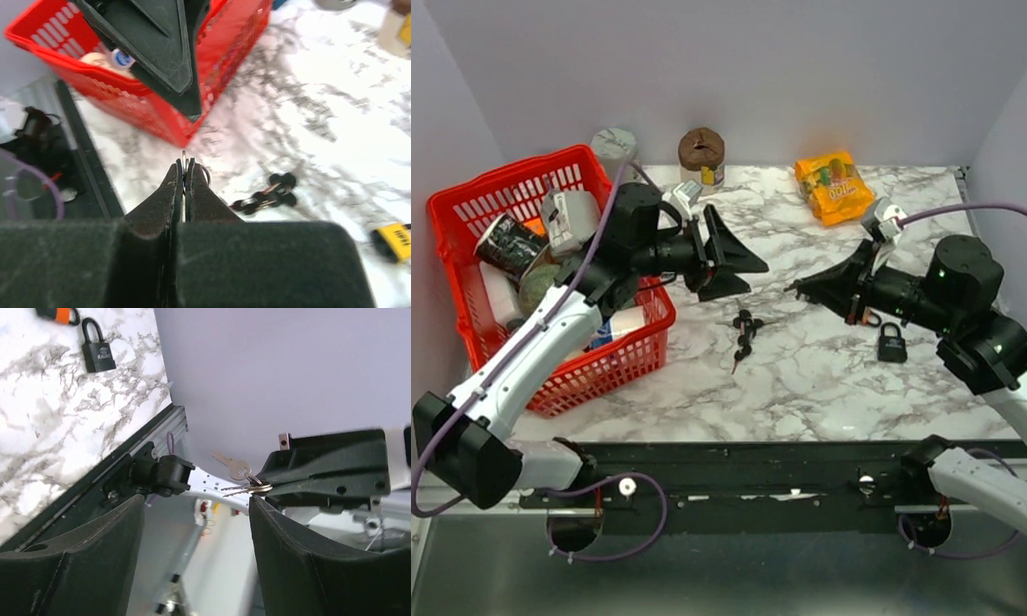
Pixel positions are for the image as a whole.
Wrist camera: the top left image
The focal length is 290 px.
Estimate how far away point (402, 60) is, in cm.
56.6
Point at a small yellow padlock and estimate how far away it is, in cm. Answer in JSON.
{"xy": [399, 234], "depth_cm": 39.1}
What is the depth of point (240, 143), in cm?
54.5
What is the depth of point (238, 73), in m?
0.636
